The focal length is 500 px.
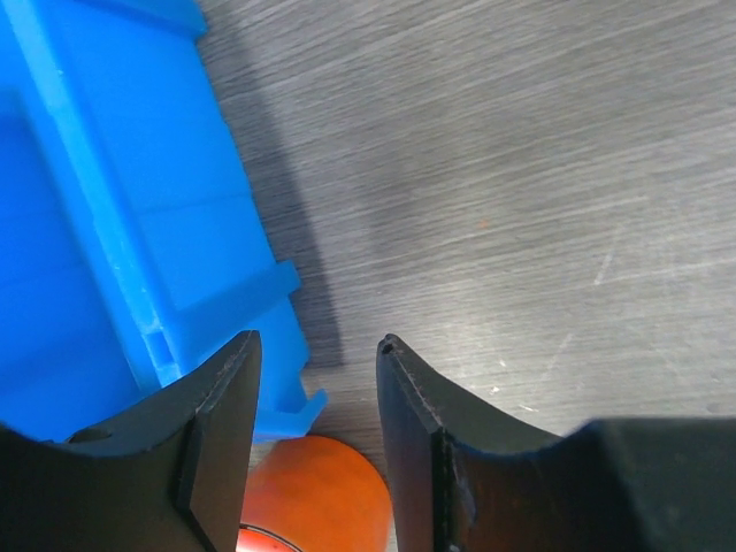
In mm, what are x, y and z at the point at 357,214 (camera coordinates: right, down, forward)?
(-6, -30, 247)

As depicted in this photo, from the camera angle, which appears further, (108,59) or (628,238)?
(628,238)

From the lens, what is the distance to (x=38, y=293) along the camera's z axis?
262mm

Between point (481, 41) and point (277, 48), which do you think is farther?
point (277, 48)

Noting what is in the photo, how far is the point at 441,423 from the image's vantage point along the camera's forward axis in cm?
8.0

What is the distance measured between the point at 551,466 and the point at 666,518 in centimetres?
1.1

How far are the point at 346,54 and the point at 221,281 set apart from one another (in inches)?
4.70

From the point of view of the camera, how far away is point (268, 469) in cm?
25.3

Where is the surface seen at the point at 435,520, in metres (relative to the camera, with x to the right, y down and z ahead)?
(0.009, 0.035, 0.071)

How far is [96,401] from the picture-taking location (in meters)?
0.28

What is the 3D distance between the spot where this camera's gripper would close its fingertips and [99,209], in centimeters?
8.1

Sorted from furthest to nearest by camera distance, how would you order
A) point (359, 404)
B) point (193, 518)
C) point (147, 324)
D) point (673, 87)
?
point (359, 404), point (673, 87), point (147, 324), point (193, 518)

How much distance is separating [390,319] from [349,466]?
3.26 inches

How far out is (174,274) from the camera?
6.82 inches

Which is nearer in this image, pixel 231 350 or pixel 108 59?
pixel 231 350

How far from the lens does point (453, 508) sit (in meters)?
0.06

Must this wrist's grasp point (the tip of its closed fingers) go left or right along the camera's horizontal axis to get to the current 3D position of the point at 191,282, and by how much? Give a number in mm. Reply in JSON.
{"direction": "left", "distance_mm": 50}

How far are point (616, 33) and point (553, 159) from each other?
5.1cm

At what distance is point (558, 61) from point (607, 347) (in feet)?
0.41

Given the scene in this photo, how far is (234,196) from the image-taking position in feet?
0.77

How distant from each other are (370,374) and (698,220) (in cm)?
16.1

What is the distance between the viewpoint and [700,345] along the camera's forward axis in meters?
0.22

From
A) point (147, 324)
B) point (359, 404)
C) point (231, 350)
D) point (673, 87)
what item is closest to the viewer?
point (231, 350)

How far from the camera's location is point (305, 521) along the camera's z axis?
0.707 ft

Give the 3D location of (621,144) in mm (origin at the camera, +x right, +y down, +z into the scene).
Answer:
(102, -53, 211)

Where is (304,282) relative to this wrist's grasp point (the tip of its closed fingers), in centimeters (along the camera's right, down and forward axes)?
(-1.8, -1.7, 11.5)

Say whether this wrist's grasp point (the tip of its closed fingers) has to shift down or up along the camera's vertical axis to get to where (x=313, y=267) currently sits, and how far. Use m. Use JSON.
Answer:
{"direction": "up", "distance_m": 0.024}
